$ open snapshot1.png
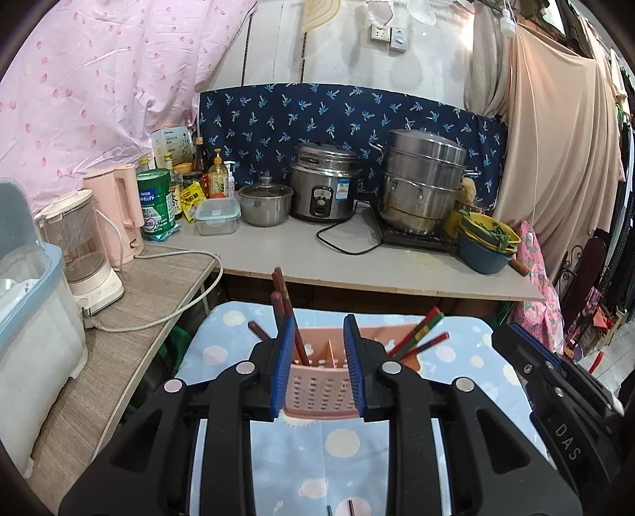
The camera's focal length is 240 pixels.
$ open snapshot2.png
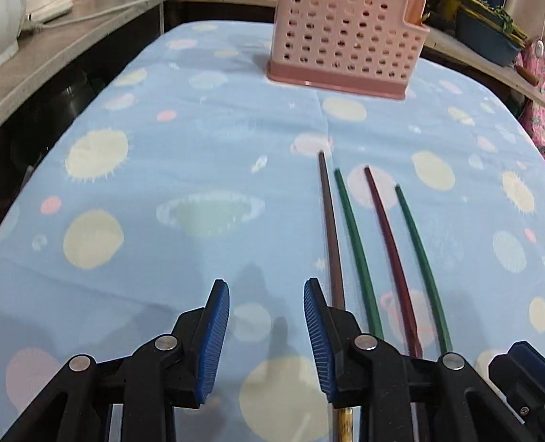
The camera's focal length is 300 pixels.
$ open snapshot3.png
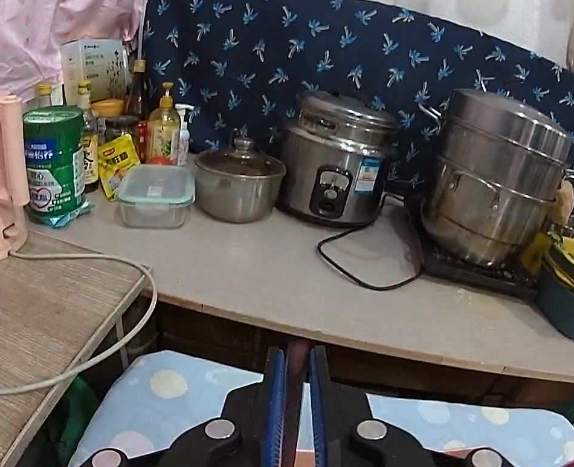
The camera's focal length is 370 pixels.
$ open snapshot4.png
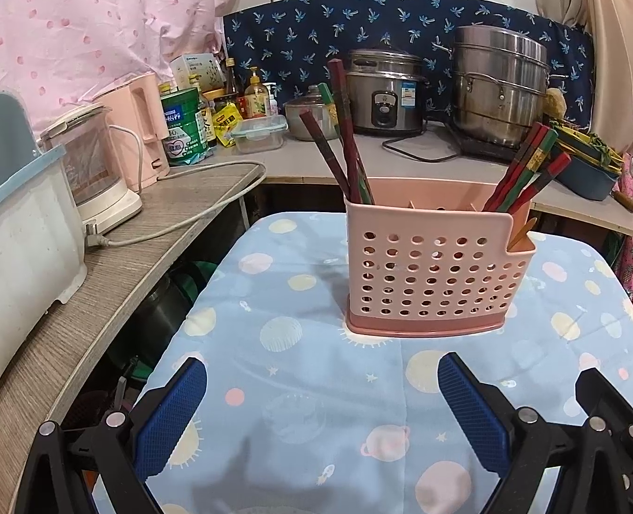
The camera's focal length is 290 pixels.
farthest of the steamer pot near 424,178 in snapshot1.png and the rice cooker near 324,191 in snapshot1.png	the rice cooker
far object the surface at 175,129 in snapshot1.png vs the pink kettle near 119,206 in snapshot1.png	the surface at 175,129 in snapshot1.png
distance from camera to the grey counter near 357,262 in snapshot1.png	663 millimeters
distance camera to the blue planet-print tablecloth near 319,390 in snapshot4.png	242 millimeters
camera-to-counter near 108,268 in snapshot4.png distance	314 millimeters
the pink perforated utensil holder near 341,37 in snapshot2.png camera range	275 millimeters
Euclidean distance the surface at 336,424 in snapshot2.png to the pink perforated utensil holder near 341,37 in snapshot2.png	349 millimeters
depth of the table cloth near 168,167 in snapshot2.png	223 millimeters
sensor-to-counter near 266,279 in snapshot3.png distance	593 millimeters
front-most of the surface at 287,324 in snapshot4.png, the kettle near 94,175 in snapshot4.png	the surface at 287,324 in snapshot4.png
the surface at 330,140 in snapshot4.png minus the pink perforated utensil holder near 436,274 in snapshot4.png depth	524 millimeters
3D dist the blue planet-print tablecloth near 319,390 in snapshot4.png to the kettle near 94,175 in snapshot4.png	604 millimeters
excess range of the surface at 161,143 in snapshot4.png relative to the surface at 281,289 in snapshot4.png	196 millimeters
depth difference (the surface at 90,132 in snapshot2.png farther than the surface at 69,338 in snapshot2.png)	102 millimeters
